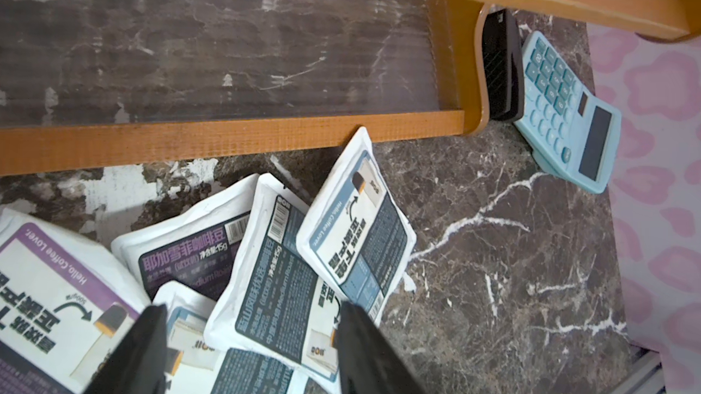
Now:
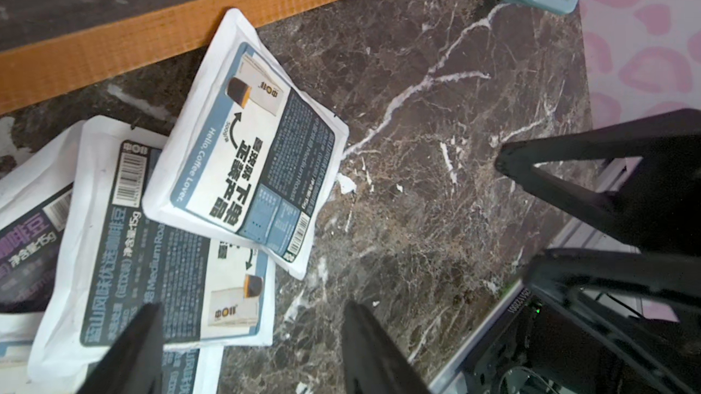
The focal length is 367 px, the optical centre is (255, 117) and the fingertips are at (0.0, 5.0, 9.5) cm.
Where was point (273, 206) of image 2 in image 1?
[365, 275]
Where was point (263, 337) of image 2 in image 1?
[336, 388]
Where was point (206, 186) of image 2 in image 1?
[330, 241]
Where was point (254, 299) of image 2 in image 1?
[336, 350]
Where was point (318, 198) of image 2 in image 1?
[390, 285]
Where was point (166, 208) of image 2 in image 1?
[306, 247]
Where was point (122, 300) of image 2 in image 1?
[263, 307]
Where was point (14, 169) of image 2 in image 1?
[214, 193]
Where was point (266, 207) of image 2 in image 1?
[360, 274]
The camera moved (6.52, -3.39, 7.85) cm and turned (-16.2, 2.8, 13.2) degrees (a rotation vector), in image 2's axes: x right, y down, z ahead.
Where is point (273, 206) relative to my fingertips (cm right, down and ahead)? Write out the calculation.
Same point in image 1: (365, 275)
Lens distortion: small
With the camera's turn undone = (365, 275) rotated by (16.2, -2.8, -13.2) degrees = (358, 138)
Parallax in x = 358 - 273 = 85 px
Pixels from centre = 358 - 255 = 103 px
Depth = (focal length * move right - pixels from centre * move ahead) / parallax = (367 * 6.52 - 103 * 7.85) / 85 = (2392.84 - 808.55) / 85 = 1584.29 / 85 = 18.6 cm
Right of the camera ~ 0.9 cm
Down from the camera ~ 4.2 cm
Offset = (right, down, depth) - fingertips = (0.9, 4.2, 18.6) - (0.0, 5.0, 9.5) = (0.9, -0.8, 9.1) cm
Would closing now pinch that exact spot? no
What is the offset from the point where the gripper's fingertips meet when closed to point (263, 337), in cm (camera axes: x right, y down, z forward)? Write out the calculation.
Same point in image 1: (336, 388)
Lens distortion: small
With the camera's turn undone = (336, 388) rotated by (16.2, -2.8, -13.2) degrees = (348, 232)
Parallax in y = 232 - 337 = -105 px
Pixels from centre = 232 - 117 = 115 px
Depth = (focal length * move down - pixels from centre * move ahead) / parallax = (367 * (-3.39) - 115 * 7.85) / (-105) = (-1244.13 - 902.75) / (-105) = -2146.88 / (-105) = 20.4 cm
Right of the camera ~ 0.5 cm
Down from the camera ~ 11.5 cm
Offset = (right, down, depth) - fingertips = (0.5, 11.5, 20.4) - (0.0, 5.0, 9.5) = (0.5, 6.5, 10.9) cm
Would closing now pinch that exact spot? no
